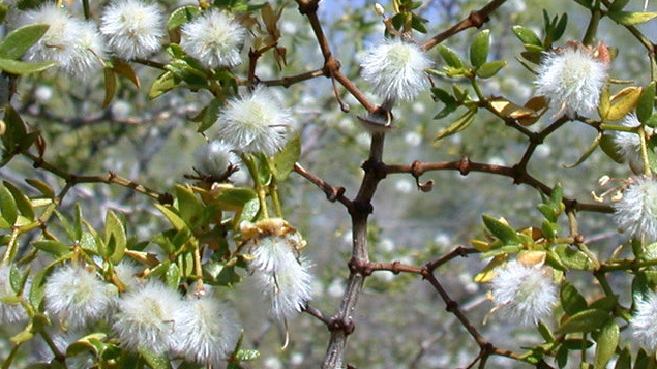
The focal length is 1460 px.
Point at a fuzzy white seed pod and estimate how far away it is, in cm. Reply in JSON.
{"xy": [280, 273], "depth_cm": 18.5}
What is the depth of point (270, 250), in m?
0.185
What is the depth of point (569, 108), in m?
0.189
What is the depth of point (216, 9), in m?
0.206
